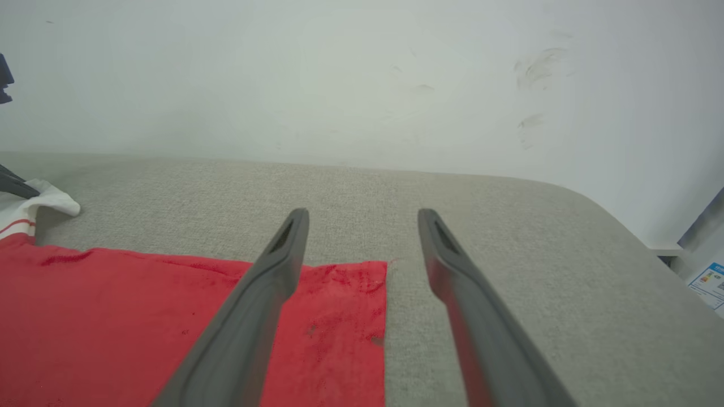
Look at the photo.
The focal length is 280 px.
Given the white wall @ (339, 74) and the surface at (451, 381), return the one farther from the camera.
the white wall @ (339, 74)

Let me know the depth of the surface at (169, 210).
25.7 centimeters

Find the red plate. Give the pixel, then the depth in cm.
not visible

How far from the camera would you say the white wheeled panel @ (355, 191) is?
not in view

